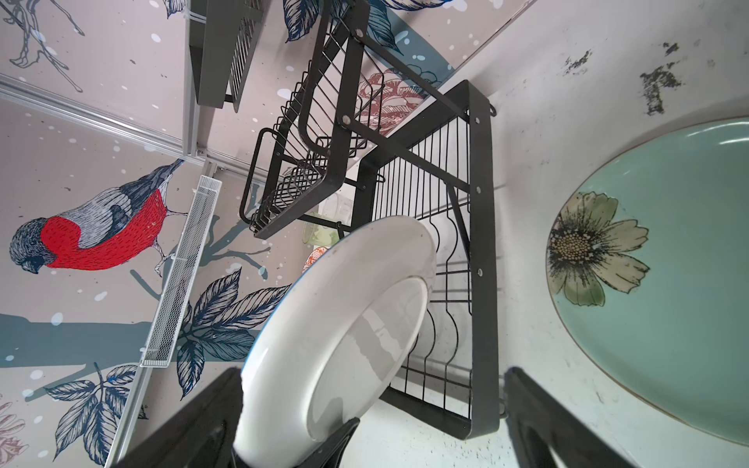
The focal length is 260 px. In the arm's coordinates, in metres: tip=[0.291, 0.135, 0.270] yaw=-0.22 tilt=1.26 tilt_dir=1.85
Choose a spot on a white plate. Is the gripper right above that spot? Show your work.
White plate: at (345, 324)
Spot straight below the gripper: (620, 384)
Gap right in the picture ≈ -0.049 m
Gap up in the picture ≈ 0.028 m
Picture right, in the arm's axes = (cos(yaw), sin(yaw)) = (cos(-0.22), sin(-0.22)) = (0.976, -0.218)
Picture up, in the arm's axes = (-sin(yaw), cos(yaw)) = (0.218, 0.976)
Move = gap right × picture right + gap up × picture up = -0.049 × (0.976, -0.218) + 0.028 × (0.218, 0.976) = (-0.042, 0.038) m
New position = tip + move = (0.291, 0.135) + (-0.042, 0.038) = (0.249, 0.173) m
Length of the move = √((-0.042)² + 0.038²) = 0.057 m
Lined up (within 0.02 m)? 0.057 ≥ 0.02, so no
